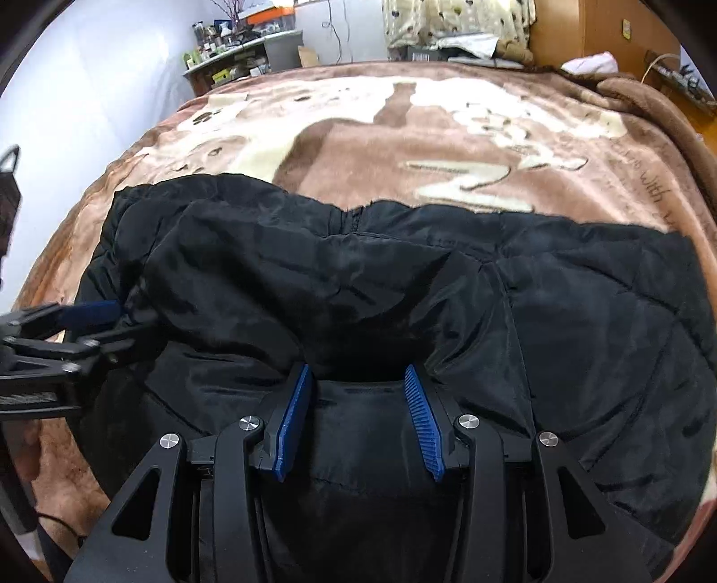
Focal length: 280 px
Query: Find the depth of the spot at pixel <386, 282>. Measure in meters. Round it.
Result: 0.12 m
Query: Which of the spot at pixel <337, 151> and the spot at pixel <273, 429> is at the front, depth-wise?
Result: the spot at pixel <273, 429>
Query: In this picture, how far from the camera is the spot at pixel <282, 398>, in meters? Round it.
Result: 0.09 m
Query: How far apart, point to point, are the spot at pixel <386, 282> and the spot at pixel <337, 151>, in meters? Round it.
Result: 0.32 m
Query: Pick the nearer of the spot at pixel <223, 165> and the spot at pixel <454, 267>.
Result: the spot at pixel <454, 267>
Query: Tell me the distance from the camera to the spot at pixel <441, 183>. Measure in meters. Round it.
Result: 0.30 m
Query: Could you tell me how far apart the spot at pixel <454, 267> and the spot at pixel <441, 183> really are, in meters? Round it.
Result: 0.22 m
